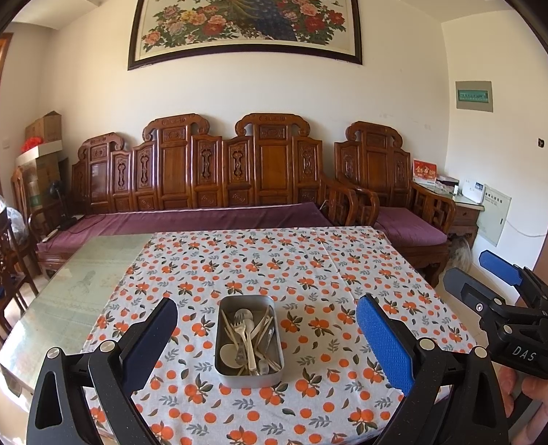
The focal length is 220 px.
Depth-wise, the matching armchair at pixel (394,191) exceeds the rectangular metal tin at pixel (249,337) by 120.4 cm.
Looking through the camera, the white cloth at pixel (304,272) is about 66.6 cm away.
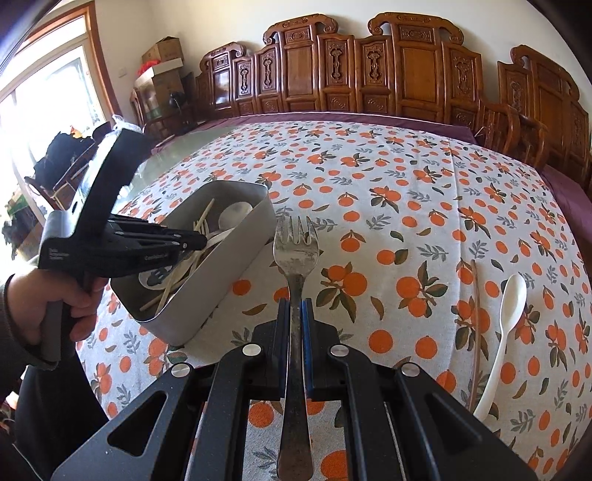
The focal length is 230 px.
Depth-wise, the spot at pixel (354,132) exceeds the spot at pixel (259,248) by 24.7 cm.
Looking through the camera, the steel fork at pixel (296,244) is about 14.8 cm away.
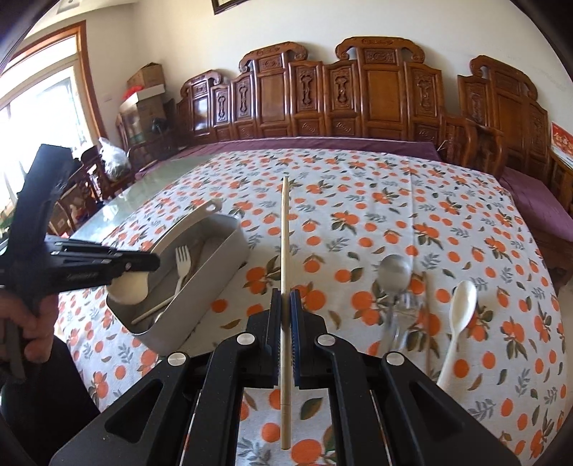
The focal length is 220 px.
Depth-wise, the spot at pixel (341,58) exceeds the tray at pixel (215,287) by 66.0 cm.
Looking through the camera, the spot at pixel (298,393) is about 16.5 cm away.
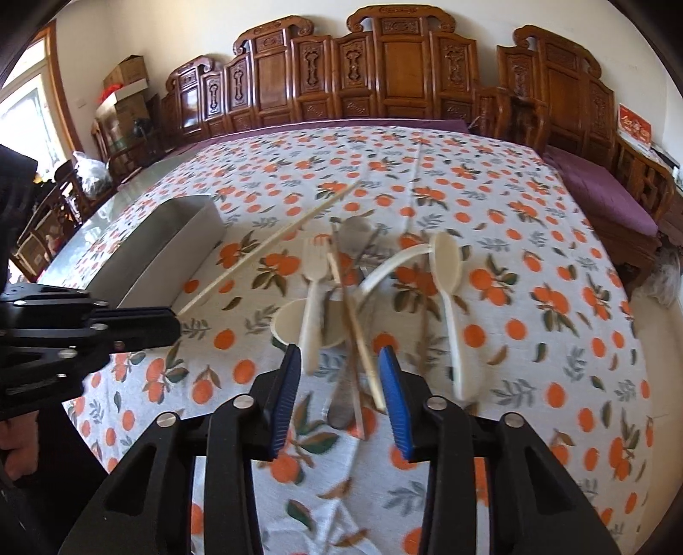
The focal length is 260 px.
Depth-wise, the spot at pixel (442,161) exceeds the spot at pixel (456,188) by 6.6 cm.
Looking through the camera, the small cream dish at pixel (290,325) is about 19.2 cm away.
